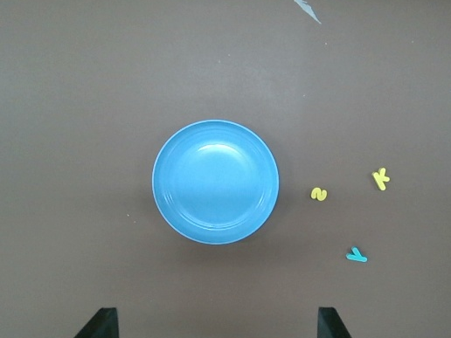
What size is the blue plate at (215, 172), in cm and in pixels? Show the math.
True size ≈ 19.7 cm
Opposite edges: (152, 182), (278, 182)
Apparent size = 278 − 152 = 126 px
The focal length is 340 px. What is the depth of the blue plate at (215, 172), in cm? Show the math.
Depth = focal length × true size / apparent size = 340 × 19.7 / 126 = 53.2 cm
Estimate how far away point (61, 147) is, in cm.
54.4
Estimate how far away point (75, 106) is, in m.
0.534
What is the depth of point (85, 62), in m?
0.524
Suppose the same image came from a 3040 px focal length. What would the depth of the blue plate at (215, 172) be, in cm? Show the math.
Depth = focal length × true size / apparent size = 3040 × 19.7 / 126 = 475.3 cm
